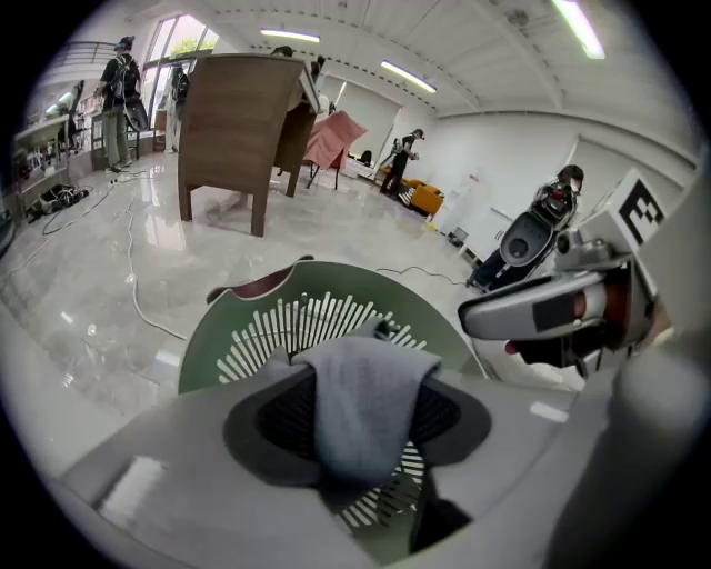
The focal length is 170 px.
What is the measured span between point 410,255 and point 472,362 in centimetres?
113.4

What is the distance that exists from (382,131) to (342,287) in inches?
217.65

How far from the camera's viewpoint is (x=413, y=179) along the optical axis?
4026 mm

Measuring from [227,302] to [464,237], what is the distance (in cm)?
302.6

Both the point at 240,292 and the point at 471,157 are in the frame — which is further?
the point at 471,157

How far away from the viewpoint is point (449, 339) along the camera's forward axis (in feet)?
0.774

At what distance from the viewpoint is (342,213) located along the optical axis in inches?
53.30

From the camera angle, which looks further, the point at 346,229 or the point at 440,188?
the point at 440,188

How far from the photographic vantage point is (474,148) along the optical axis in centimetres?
232.8

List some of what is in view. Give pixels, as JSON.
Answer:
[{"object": "basket", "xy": [257, 323]}, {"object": "cloth", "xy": [366, 399]}]

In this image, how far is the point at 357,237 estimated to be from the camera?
1106mm

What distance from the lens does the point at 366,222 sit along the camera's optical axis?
140.7 cm

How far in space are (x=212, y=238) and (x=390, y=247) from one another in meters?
1.069

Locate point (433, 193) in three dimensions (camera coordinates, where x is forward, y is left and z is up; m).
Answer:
(2.925, -1.459, 1.762)

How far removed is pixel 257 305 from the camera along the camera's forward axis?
0.661ft

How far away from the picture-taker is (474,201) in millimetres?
2343

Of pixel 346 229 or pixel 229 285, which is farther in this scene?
pixel 346 229

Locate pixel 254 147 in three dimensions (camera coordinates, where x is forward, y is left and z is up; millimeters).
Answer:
(457, 388, 504)
